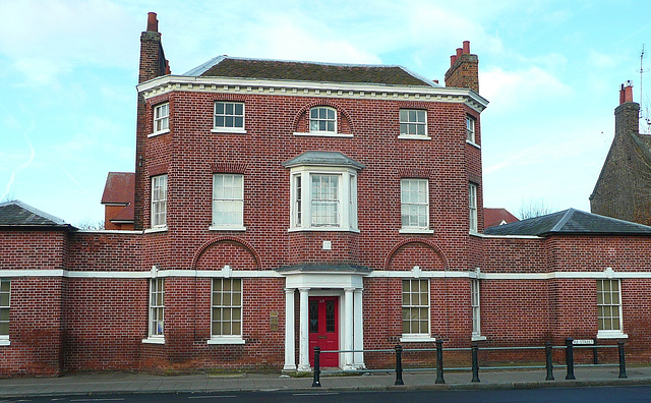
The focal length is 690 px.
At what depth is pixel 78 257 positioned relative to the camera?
22047 mm

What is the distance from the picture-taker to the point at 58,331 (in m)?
20.9

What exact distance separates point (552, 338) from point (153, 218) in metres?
14.2

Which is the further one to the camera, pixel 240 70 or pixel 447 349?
pixel 240 70

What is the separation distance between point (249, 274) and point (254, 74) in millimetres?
6865

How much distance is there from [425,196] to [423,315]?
3992mm

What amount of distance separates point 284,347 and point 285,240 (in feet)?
11.1

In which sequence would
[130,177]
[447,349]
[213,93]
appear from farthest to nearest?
[130,177] → [213,93] → [447,349]

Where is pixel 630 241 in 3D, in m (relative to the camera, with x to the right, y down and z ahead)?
(10.70, 1.41, 24.20)

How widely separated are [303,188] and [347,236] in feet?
6.76

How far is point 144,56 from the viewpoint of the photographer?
81.8ft

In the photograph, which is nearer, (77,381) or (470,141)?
(77,381)

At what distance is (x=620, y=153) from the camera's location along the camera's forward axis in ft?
129

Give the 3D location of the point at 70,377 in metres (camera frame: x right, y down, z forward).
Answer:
(-7.72, 5.32, 20.89)

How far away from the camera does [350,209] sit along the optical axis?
22.3 m

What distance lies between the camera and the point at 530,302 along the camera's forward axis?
2422 cm

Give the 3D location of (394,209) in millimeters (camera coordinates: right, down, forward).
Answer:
(2295, 255, 23031)

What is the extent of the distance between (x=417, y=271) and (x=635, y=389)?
750cm

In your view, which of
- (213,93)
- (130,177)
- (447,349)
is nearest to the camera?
(447,349)

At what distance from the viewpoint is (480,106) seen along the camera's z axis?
25250 mm

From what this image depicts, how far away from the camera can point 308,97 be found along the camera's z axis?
907 inches

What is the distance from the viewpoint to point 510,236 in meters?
24.4
